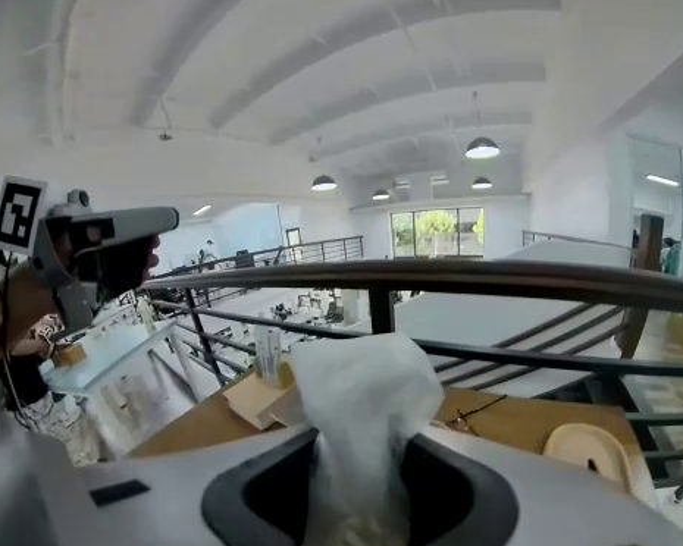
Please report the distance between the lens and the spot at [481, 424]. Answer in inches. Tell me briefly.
It's roughly 13.1 inches from the lens.
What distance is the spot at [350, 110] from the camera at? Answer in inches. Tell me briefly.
Maybe 145.5 inches.
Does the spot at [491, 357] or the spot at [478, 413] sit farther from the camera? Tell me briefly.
I'd go with the spot at [491, 357].
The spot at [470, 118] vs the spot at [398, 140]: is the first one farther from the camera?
no
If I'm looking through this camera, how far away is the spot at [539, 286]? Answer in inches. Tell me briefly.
Approximately 13.2 inches.
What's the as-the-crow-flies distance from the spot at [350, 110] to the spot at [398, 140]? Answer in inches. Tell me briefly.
Looks like 54.8 inches.
